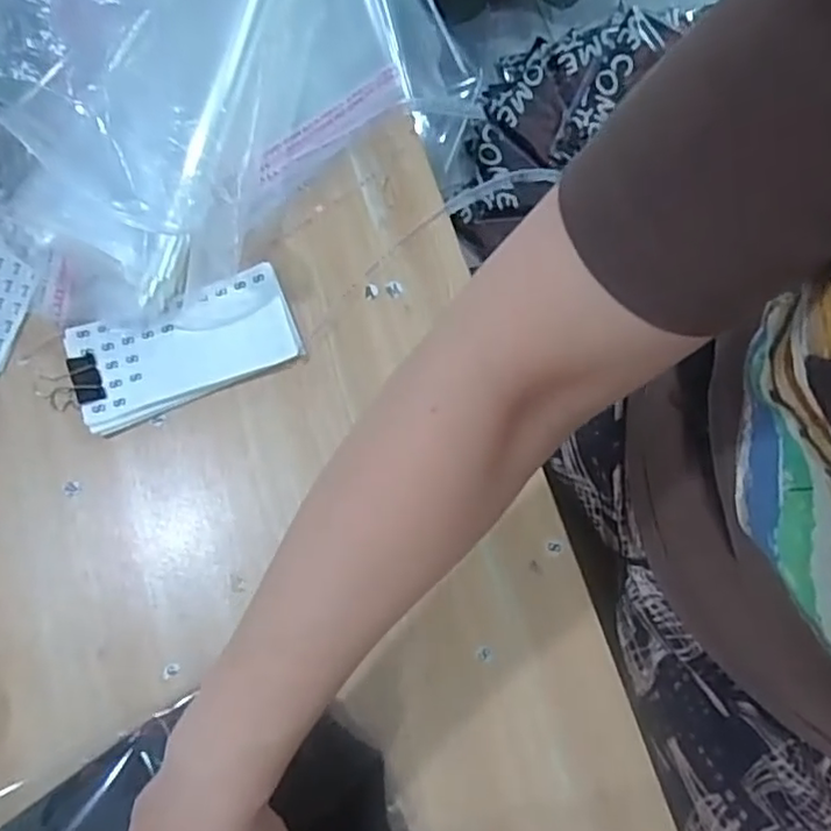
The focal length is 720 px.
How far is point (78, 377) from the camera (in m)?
0.45
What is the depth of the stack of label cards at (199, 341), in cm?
46.5
